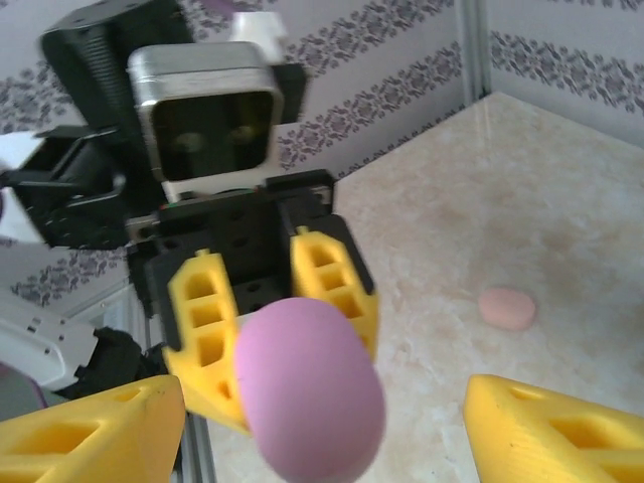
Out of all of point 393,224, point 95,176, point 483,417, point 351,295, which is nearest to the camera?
point 483,417

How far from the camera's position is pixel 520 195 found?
0.575 meters

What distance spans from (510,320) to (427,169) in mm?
334

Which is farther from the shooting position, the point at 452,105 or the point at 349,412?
the point at 452,105

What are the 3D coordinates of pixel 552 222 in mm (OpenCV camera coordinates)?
(307, -31, 523)

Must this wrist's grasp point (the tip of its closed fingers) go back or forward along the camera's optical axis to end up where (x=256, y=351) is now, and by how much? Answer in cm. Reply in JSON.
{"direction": "forward", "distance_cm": 2.8}

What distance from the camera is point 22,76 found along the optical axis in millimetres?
538

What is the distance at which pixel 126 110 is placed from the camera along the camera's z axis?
0.653 feet

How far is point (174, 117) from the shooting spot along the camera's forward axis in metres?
0.119

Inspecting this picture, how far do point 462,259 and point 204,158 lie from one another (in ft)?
1.514

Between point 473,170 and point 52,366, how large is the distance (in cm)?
62.8

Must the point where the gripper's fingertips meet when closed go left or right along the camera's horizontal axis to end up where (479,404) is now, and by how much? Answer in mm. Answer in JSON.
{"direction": "right", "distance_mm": 34}

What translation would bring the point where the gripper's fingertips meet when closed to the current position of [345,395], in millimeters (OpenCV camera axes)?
(6, 6, 16)

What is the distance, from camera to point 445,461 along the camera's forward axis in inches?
15.05

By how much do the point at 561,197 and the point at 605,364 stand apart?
0.811ft

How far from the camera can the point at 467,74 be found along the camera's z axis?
0.800 m

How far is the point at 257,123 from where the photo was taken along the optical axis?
0.134m

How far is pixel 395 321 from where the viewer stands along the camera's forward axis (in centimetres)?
50.6

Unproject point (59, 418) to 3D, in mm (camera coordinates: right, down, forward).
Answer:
(-47, 31, 70)

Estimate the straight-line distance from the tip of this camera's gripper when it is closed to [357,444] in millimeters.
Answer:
24

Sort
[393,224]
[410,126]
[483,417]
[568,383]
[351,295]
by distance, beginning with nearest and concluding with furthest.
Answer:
[483,417], [351,295], [568,383], [393,224], [410,126]

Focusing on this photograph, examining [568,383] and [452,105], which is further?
[452,105]

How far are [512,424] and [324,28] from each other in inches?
27.70

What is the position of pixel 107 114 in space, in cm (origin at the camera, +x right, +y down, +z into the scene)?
(-11.3, -6.9, 20.6)

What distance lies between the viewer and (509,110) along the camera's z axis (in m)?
0.719

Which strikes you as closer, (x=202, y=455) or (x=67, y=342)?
(x=67, y=342)

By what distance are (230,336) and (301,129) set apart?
656 millimetres
